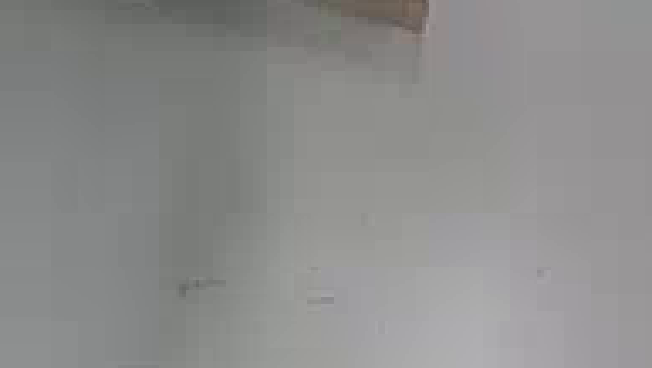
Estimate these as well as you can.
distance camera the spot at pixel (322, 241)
about 29.9 centimetres
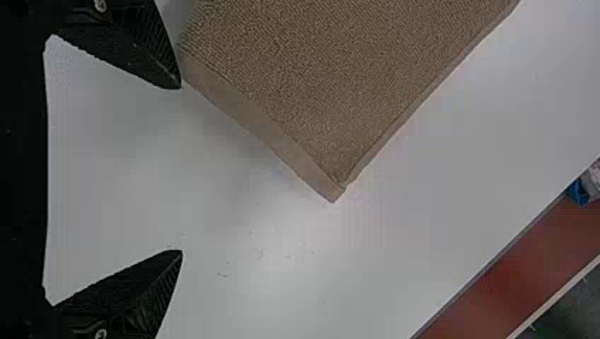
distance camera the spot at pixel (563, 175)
about 35.4 centimetres
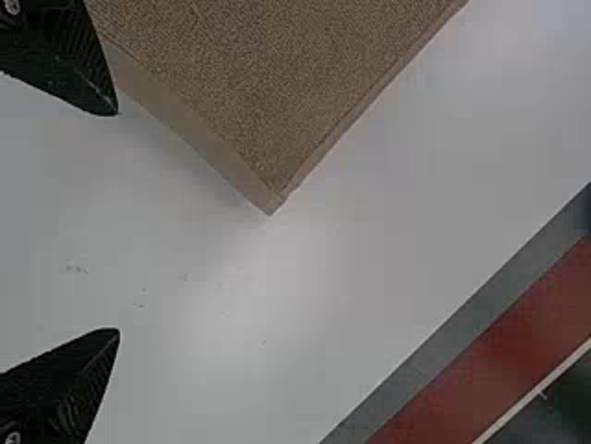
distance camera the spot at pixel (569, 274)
about 200.8 centimetres
